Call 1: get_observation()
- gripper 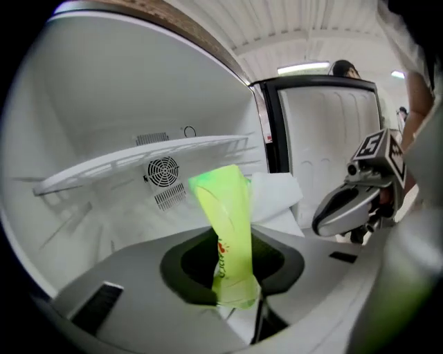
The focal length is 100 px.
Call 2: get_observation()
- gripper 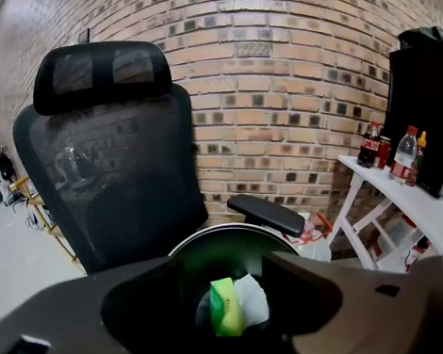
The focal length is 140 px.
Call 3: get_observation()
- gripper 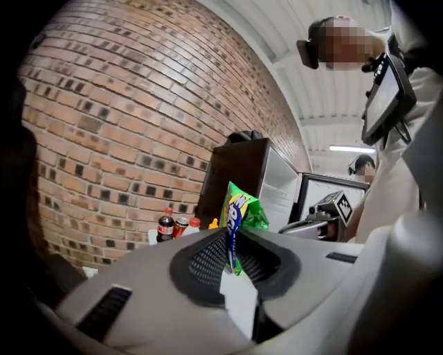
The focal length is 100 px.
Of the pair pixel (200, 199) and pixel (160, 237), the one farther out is pixel (200, 199).
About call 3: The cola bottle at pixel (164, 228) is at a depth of 12.1 in.
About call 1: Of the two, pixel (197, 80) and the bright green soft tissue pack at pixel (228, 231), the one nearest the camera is the bright green soft tissue pack at pixel (228, 231).
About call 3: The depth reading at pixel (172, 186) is 17.7 in.
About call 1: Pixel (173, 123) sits 10.2 in from the camera.
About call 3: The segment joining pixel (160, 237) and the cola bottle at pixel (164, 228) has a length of 1.9 in.
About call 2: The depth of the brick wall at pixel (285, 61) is 15.4 in.
